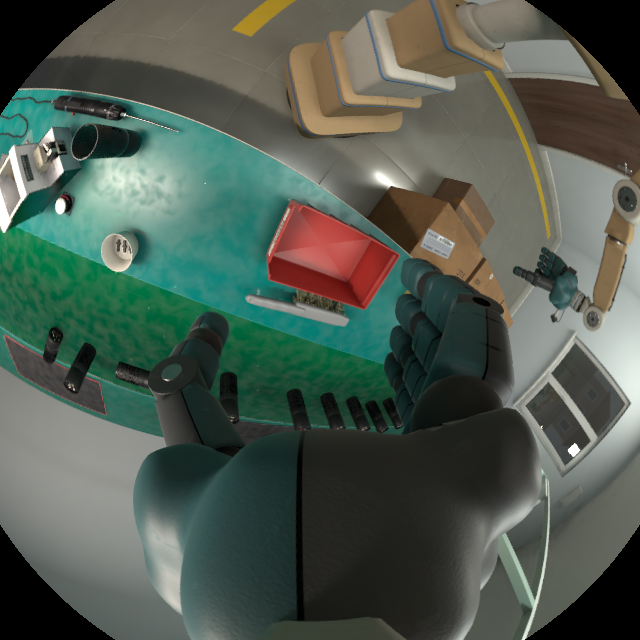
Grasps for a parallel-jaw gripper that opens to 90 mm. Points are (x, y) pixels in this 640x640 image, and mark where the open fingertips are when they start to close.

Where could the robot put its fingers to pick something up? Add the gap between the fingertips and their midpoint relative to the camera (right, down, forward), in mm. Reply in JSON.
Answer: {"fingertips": [[99, 167], [113, 117]], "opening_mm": 84, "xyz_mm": [-329, -273, 158]}

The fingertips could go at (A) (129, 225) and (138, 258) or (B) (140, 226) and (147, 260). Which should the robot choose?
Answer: A

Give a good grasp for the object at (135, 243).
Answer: [[123, 224], [140, 257]]

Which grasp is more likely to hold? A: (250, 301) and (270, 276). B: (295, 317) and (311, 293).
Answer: B

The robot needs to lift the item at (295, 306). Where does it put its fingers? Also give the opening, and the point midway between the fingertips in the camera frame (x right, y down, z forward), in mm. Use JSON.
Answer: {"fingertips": [[297, 318], [308, 293]], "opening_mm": 78, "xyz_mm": [-42, -35, 572]}

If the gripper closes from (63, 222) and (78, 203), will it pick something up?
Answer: No

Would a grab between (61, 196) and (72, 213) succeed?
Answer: No

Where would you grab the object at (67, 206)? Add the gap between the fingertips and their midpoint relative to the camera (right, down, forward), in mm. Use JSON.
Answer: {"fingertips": [[60, 216], [76, 198]], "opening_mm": 75, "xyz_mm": [-585, -261, 246]}

